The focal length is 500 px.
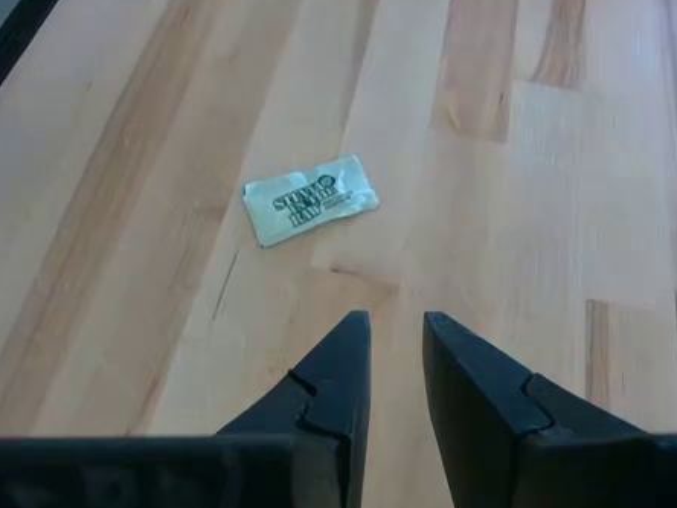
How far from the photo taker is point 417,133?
265 millimetres

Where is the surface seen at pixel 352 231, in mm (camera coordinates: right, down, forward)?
(7, -11, 240)

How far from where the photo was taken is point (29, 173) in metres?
0.249

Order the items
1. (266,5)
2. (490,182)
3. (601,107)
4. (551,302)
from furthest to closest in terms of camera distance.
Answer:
(266,5) → (601,107) → (490,182) → (551,302)

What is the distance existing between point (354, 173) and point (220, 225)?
71 mm

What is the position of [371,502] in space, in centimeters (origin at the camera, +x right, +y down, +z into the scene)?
(1.3, 9.6, 19.1)

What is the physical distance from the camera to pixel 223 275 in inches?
9.03

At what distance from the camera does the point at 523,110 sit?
27.4 centimetres

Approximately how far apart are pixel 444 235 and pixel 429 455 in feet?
0.329

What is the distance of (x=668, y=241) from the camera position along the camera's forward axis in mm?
242

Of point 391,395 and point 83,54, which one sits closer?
point 391,395

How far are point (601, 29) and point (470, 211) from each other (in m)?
0.165

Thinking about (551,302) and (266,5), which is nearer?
(551,302)

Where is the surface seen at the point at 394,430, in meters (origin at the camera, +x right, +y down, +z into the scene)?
(0.023, 0.072, 0.203)

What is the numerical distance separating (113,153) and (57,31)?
96mm

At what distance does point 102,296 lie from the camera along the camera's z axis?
22.4 cm

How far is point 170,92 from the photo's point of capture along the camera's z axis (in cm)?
27.3

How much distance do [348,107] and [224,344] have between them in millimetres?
141

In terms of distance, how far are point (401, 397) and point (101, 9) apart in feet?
0.913

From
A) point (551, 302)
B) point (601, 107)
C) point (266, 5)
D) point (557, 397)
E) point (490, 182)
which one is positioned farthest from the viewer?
point (266, 5)

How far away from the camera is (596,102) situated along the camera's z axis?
0.910ft

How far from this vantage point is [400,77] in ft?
0.921

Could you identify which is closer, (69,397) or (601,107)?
(69,397)
